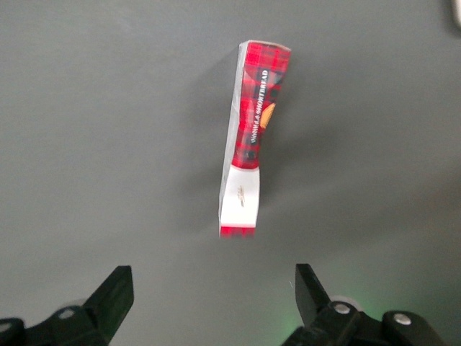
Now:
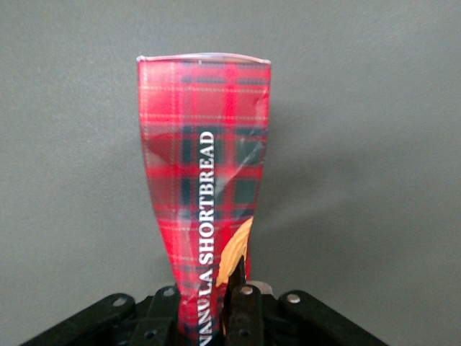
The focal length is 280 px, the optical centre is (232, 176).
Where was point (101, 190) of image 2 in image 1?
[180, 90]
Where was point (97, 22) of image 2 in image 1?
out of view
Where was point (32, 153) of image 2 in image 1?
[140, 68]
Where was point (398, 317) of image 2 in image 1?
[343, 163]
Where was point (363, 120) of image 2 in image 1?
[329, 46]
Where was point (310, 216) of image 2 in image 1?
[296, 104]
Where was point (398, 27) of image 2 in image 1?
out of view
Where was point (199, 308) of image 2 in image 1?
[253, 127]
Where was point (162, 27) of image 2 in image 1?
out of view
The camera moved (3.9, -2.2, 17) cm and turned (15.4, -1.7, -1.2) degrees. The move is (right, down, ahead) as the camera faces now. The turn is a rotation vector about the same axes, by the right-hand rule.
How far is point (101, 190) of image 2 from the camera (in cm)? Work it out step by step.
Match in image 1: (180, 90)
Lens distortion: small
With the camera's turn undone = (180, 90) rotated by (-15.4, 1.7, 1.2) degrees = (192, 167)
Disparity in x = 192 - 101 = 91 px
Pixels from centre = 192 - 232 = -40 px
Depth = (focal length * move right - pixels from centre * move ahead) / disparity = (280 * 3.9 - (-40) * 17) / 91 = (1092 - (-680)) / 91 = 1772 / 91 = 19.5 cm
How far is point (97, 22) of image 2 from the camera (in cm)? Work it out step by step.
Match in image 1: out of view, so can't triangulate
Depth ~ 18.0 cm
